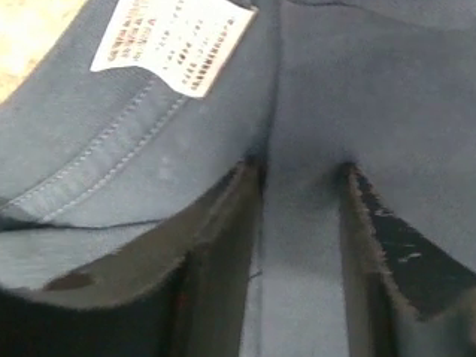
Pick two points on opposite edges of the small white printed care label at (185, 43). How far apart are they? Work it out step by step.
Actual span ≈ 2.8 cm
Edge pixels: (113, 12), (225, 61)
Apparent span = sqrt((225 - 113)^2 + (61 - 12)^2) = 122 px
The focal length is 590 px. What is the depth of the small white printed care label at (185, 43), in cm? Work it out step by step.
Depth = focal length * actual span / apparent span = 590 * 2.8 / 122 = 13.5 cm
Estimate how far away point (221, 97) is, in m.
0.15
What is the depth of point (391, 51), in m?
0.15
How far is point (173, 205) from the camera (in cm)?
16.1
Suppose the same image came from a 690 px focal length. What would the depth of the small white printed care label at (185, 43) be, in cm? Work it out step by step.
Depth = focal length * actual span / apparent span = 690 * 2.8 / 122 = 15.8 cm
